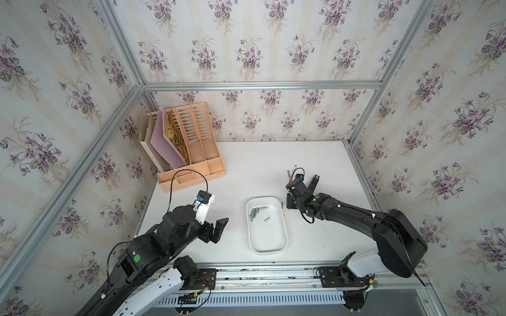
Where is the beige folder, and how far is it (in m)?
(147, 120), 0.886 m
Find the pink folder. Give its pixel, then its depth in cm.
(157, 138), 83.9 cm
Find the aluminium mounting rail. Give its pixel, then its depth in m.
(250, 279), 0.758 m
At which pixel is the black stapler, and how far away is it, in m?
(312, 186), 0.988 m
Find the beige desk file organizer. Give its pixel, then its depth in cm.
(191, 127), 111.2 cm
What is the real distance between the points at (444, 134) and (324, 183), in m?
0.507
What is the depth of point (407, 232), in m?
0.453
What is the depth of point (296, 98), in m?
1.062
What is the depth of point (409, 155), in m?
0.864
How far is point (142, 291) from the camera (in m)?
0.559
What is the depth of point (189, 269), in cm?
65.1
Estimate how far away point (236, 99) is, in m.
1.068
